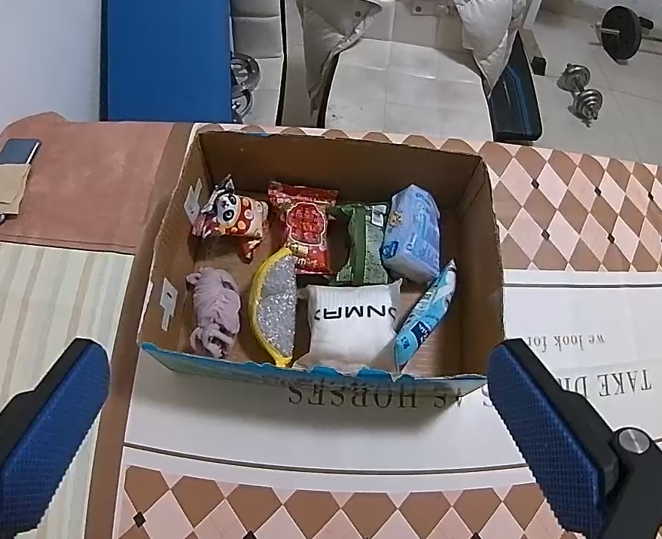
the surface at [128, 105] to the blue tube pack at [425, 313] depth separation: 0.458 m.
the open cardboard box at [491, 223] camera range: 0.470 m.
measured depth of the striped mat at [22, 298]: 0.506 m.
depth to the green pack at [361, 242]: 0.509 m.
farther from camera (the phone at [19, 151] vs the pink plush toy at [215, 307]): The phone.
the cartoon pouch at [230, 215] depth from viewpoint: 0.505 m.
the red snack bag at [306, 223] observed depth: 0.532 m.
